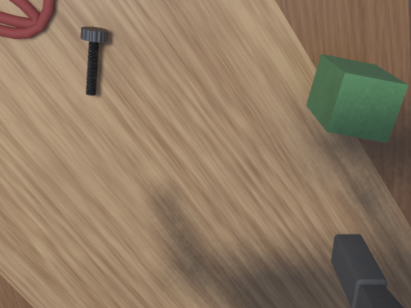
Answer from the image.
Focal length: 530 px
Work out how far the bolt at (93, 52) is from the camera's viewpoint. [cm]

Approximately 28.6cm.

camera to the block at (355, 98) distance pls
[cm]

Approximately 26.5cm.

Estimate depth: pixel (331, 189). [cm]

Approximately 33.4cm.

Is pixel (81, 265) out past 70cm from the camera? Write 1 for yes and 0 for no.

0

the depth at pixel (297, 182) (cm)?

Approximately 33.1cm.

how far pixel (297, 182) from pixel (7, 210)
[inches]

Approximately 7.1in.

